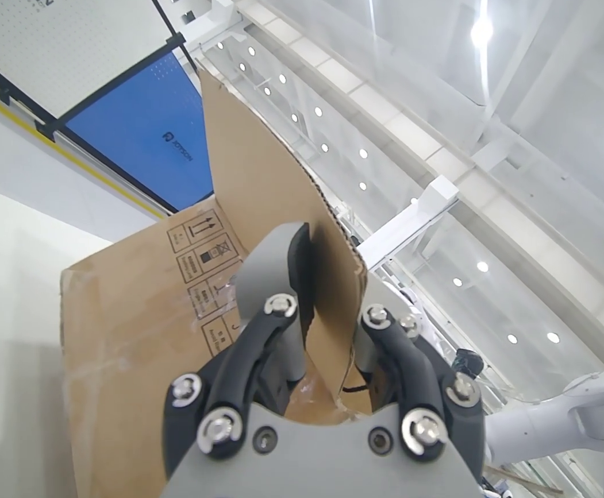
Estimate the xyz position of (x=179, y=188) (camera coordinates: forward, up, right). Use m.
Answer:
(3.016, 0.649, -1.316)

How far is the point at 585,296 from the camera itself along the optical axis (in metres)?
5.281

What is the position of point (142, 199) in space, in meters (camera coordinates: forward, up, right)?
(2.797, 0.497, -1.582)

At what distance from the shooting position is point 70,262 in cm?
36.8

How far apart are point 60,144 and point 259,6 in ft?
29.661

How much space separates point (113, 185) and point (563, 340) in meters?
9.603

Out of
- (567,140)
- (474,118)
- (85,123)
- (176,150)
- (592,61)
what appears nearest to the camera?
(85,123)

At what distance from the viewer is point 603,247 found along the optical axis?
5.173m

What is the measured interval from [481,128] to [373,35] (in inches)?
137.43

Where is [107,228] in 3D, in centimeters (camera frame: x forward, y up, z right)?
(188.4, 13.8, -129.8)

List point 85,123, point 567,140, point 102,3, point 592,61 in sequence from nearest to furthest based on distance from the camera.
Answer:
point 102,3 → point 85,123 → point 592,61 → point 567,140

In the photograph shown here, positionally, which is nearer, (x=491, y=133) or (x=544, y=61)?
(x=544, y=61)

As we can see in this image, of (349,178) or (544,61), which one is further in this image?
(349,178)

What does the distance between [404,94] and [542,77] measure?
9.995 ft

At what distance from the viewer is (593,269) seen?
17.543ft

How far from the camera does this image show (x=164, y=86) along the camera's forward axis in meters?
2.147

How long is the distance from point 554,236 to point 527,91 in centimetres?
327.5

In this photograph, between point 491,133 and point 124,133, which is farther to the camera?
point 491,133

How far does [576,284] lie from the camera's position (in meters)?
5.387

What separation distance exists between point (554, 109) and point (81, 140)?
7408 mm

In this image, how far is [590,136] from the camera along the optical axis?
14.580 ft

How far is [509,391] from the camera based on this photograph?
6431mm

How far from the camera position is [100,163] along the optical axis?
91.44 inches
